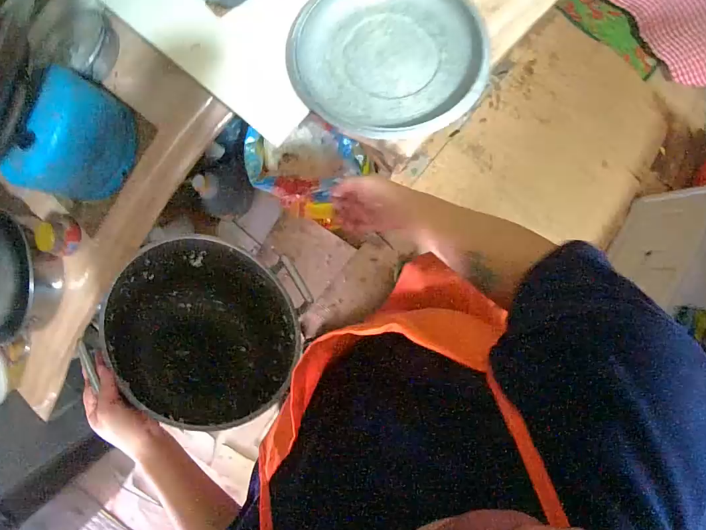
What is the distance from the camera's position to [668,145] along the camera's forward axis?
1.10m

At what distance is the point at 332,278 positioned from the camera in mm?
1140

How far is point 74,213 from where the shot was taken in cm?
65.9

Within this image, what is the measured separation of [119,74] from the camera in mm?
647

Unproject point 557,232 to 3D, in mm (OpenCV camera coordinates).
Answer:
(665, -105, 1216)

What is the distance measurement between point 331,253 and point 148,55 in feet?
2.33

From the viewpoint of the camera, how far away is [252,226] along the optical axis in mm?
1158

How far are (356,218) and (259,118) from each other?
7.84 inches

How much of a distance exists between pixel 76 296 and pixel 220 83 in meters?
0.51

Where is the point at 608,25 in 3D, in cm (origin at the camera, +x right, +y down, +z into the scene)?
(91.8, -88.3, 109.3)

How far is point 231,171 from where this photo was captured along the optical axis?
104.4 cm

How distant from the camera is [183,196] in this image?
0.93 meters

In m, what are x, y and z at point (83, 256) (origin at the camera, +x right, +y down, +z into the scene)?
(-0.533, -0.013, 0.679)

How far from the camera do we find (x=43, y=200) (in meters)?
0.64

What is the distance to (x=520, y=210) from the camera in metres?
1.20

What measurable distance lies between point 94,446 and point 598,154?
157.1 centimetres
